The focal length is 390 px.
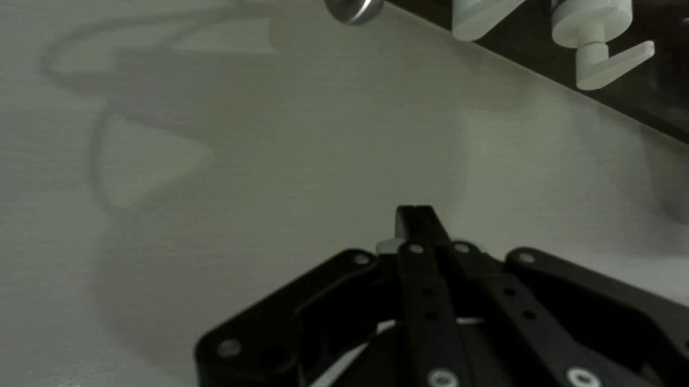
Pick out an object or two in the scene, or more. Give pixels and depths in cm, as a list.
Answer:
- grey wall [323, 151]: 31.1 cm

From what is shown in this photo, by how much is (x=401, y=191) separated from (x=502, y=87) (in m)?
0.17

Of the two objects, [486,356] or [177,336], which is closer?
[486,356]

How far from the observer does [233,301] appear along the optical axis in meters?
0.27

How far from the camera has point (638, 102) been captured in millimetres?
512

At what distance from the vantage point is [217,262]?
0.887ft

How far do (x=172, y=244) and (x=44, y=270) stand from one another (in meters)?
0.07

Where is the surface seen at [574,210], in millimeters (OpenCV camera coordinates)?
(262, 19, 456)

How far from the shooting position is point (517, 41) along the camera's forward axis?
0.40 m

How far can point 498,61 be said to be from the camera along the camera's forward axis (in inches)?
16.14

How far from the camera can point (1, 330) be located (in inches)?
8.57

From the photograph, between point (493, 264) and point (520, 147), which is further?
point (520, 147)

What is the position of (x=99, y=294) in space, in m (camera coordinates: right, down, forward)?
(-0.149, 0.061, 0.239)

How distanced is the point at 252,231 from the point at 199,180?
0.165 ft

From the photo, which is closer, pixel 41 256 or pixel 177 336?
pixel 41 256

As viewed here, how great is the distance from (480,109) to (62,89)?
13.52 inches

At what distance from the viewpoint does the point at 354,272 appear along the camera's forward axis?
113 mm

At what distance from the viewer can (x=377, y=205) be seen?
33.2 cm
